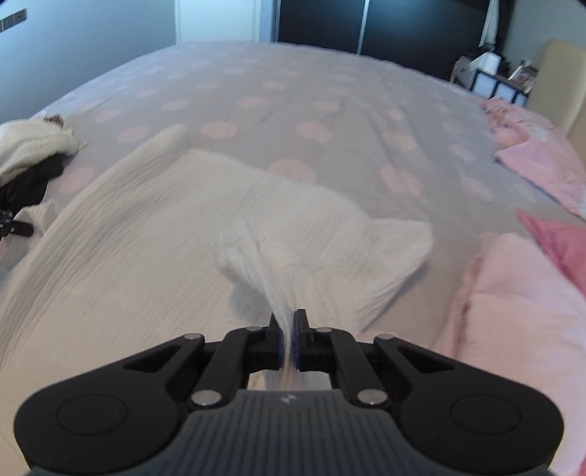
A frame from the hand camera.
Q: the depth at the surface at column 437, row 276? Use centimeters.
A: Along the camera's viewing axis, the surface at column 437, row 276 is 30.0 cm out.
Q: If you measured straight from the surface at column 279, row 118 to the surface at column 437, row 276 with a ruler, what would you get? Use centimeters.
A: The distance from the surface at column 279, row 118 to the surface at column 437, row 276 is 41.5 cm.
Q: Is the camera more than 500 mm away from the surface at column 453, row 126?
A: Yep.
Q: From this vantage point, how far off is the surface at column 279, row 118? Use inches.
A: The surface at column 279, row 118 has a depth from the camera of 21.0 in.
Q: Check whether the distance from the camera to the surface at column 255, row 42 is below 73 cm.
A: Nope.
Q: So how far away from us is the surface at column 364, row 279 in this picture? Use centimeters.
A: The estimated depth of the surface at column 364, row 279 from the camera is 26.7 cm.
